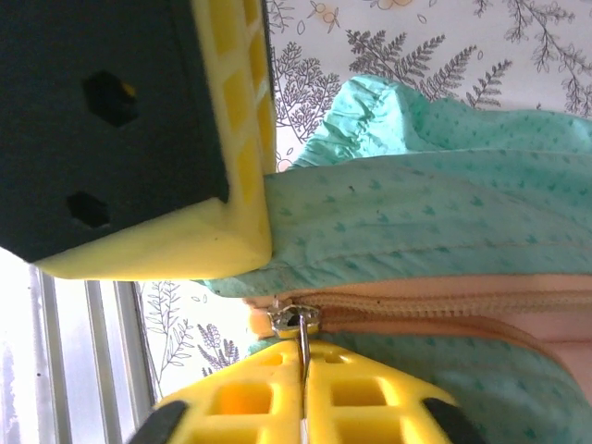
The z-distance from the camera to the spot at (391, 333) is 0.086 m.
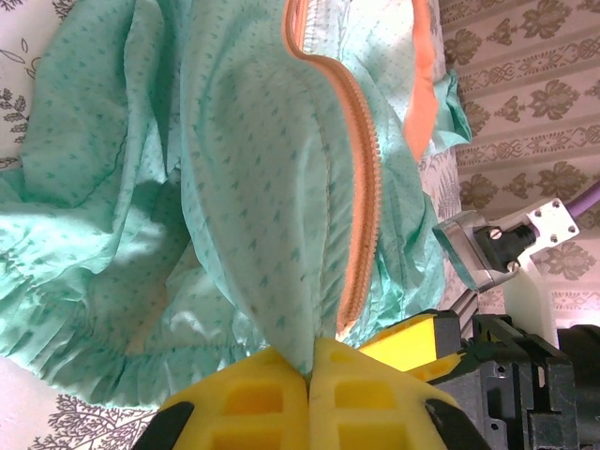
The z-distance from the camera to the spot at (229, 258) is 0.089 m.
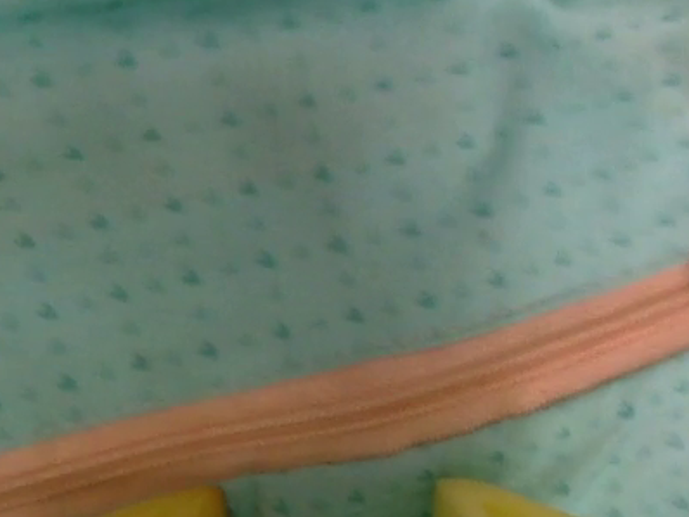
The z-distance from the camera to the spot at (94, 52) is 0.088 m.
